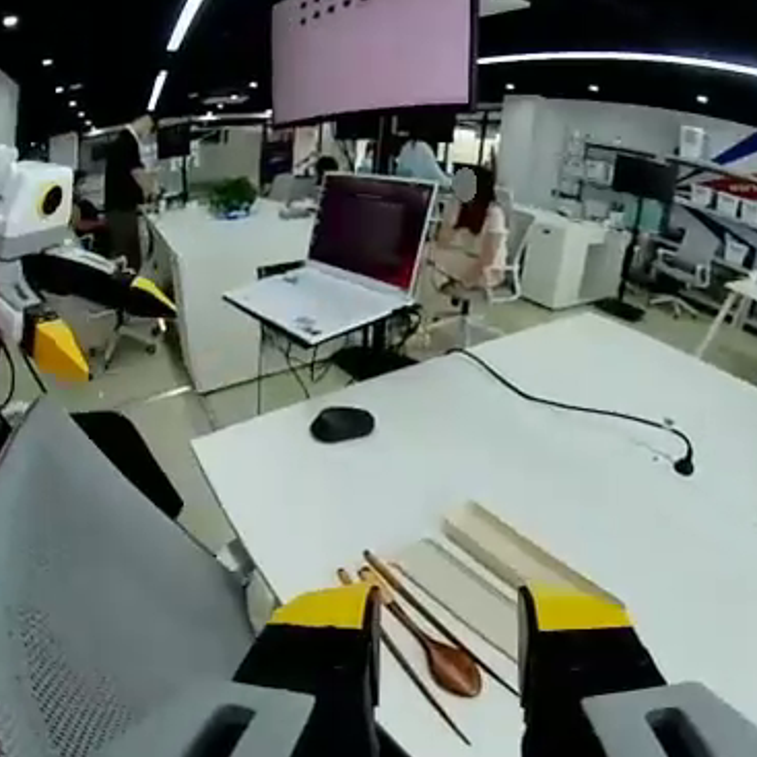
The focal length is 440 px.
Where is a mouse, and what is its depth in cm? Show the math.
Location: (339, 425)
Edge pixels: (312, 424), (374, 424)
Size in the image = 374 - 312 = 62 px
Physical size ≈ 9.5 cm
Depth = focal length * physical size / size in the image = 440 * 9.5 / 62 = 67.4 cm
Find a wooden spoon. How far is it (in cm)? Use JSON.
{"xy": [452, 669], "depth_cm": 34.3}
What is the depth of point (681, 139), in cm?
472.3
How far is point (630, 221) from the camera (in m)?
4.131
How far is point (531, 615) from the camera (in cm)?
9.0
